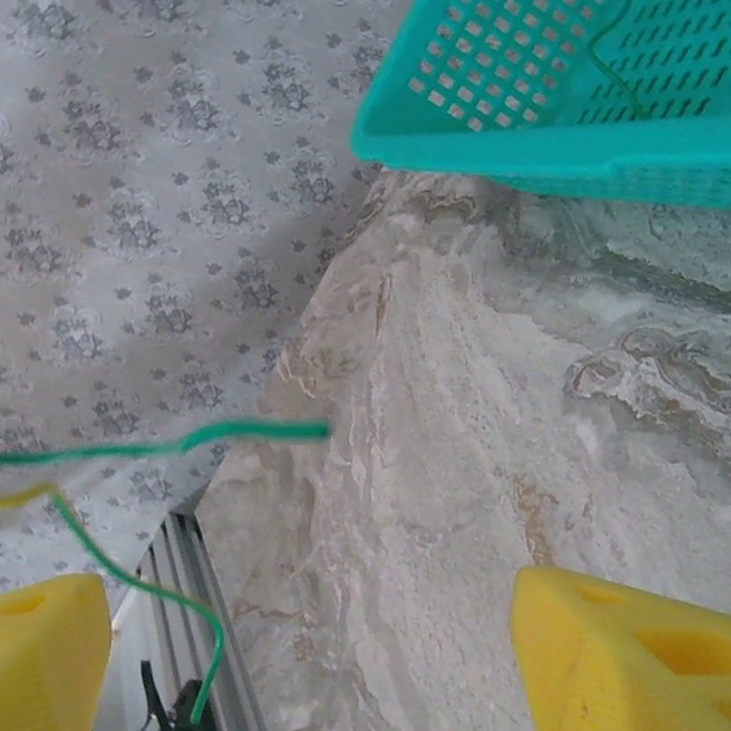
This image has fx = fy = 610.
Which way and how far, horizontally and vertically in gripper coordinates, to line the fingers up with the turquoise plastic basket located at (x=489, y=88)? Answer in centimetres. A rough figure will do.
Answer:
It's 11 centimetres right and 7 centimetres up in the gripper's frame.
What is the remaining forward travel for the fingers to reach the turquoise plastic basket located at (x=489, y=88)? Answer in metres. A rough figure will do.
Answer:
Roughly 0.31 metres ahead of the tips.
